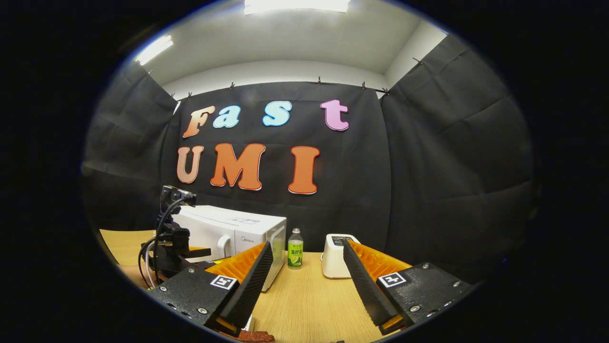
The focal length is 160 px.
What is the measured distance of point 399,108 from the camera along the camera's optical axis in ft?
2.581

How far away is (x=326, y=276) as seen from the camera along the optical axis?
43.4 cm

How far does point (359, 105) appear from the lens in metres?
0.920

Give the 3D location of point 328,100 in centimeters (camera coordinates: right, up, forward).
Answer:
(15.9, 58.7, 92.0)

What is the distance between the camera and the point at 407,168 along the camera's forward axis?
2.326 feet

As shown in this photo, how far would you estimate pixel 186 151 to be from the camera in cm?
81.5

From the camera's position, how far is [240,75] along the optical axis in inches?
55.86

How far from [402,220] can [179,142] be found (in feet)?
5.388

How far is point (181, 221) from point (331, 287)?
22.73 inches

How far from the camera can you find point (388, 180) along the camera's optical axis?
0.808 meters

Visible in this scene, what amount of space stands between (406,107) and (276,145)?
2.951 feet

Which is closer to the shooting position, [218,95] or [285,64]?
[218,95]

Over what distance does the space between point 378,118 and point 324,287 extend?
3.677ft

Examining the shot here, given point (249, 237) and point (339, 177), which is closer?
point (249, 237)

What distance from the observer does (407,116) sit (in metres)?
0.719

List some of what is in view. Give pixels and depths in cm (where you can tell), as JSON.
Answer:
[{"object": "light wooden table", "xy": [309, 305]}, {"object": "small white toaster", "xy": [336, 256], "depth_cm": 43.2}, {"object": "green-labelled bottle", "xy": [295, 249], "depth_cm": 52.9}]

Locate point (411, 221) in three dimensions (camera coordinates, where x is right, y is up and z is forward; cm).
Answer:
(55.2, -27.2, 60.7)

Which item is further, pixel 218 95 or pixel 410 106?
pixel 218 95
